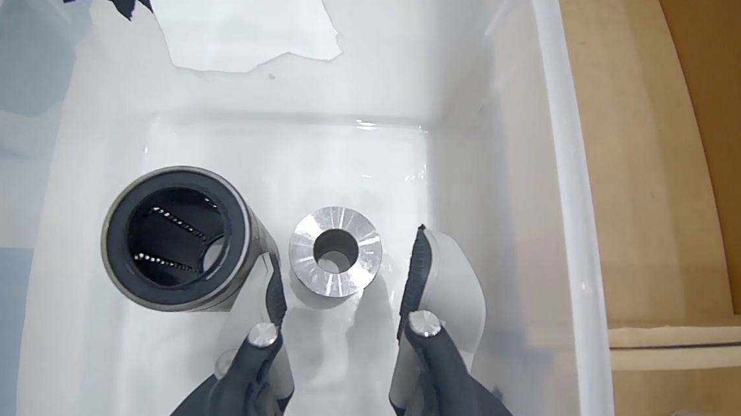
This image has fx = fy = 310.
- If you removed whichever of the silver bushing or the black linear bearing is further right in the image, which would remain?
A) the silver bushing B) the black linear bearing
- B)
- Counting objects from the left edge of the photo, would the silver bushing be counted before the black linear bearing?
A) yes B) no
- B)
